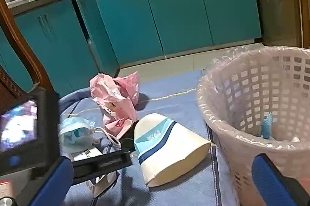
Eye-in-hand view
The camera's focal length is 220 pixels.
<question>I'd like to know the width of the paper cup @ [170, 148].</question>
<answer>I'd put it at 8.6 cm.</answer>
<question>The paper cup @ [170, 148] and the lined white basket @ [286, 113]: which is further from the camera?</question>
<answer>The lined white basket, I'd say.</answer>
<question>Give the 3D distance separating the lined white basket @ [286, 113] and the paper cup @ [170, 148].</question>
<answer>I'd say 31.9 cm.</answer>
